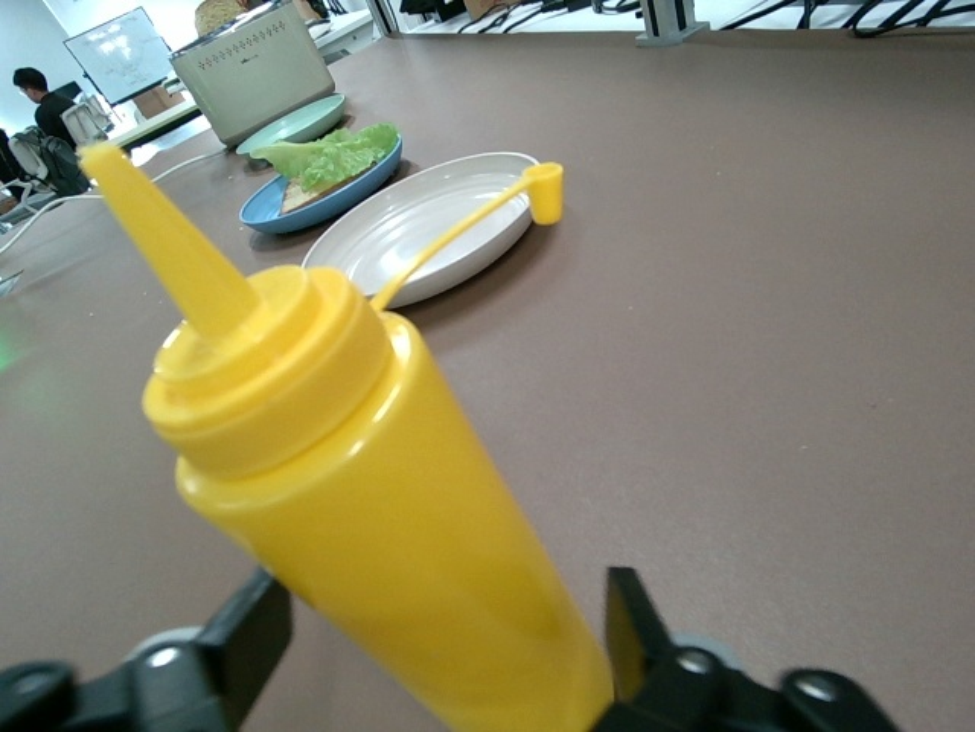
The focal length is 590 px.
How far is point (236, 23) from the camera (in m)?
1.061
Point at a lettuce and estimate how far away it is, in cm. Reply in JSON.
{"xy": [320, 163], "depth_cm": 61.7}
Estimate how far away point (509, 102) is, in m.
0.687
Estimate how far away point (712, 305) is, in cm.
29.1
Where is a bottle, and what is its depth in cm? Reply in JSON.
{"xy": [313, 420], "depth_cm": 8.0}
